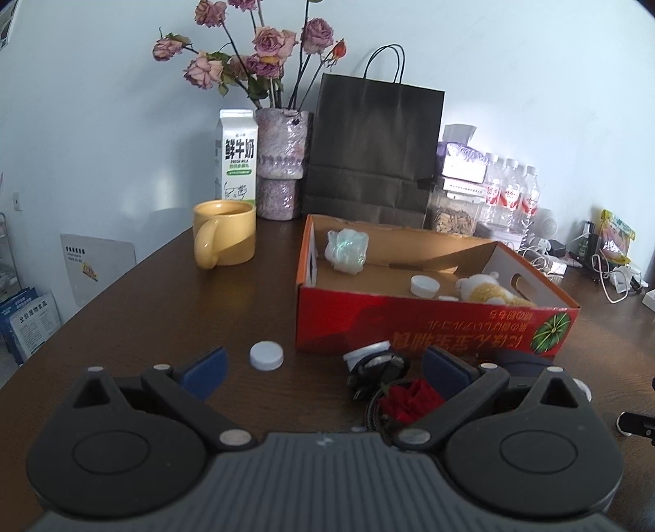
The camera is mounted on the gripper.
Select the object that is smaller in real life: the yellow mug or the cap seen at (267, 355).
The cap.

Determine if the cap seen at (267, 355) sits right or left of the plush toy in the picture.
Left.

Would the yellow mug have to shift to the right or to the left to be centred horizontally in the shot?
Right.

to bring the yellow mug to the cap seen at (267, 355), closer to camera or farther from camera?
Closer.

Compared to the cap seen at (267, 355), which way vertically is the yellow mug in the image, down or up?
Up.

